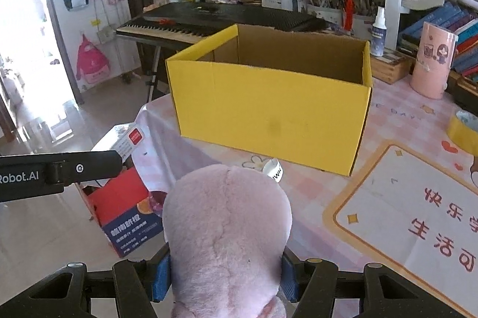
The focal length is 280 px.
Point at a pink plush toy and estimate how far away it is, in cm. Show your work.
Position in the image: (226, 219)
Edges: (168, 243), (284, 245)
Span in pixels = √((284 - 168)² + (245 - 243)²) = 116 px
Physical span ≈ 5.0 cm
Distance = focal length · physical span / span in pixels = 280 · 5.0 / 116 = 12.1 cm
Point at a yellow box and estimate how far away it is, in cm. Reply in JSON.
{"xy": [288, 96], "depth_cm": 27.2}
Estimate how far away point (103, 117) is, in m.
2.022
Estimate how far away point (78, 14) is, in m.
1.831
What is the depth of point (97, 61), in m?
2.133
